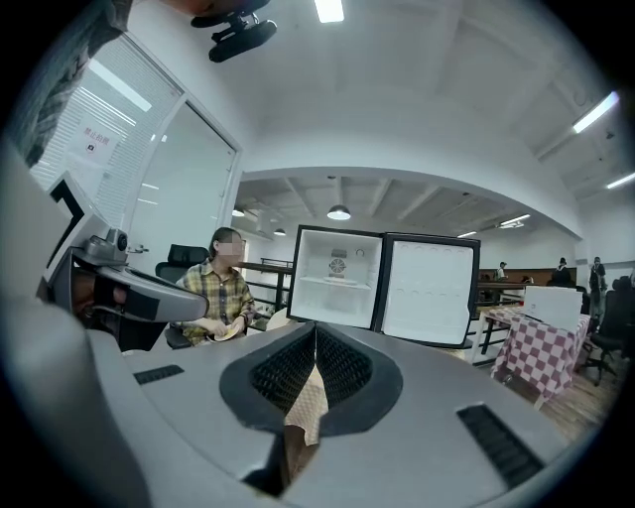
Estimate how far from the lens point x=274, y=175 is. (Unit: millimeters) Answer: 1825 mm
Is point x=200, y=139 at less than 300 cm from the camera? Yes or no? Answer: yes
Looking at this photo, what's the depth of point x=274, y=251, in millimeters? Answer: 4104 mm
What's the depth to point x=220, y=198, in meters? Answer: 1.540 m
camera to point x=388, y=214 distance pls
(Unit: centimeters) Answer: 409.1 cm
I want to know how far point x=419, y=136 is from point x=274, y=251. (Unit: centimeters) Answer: 397.3 cm
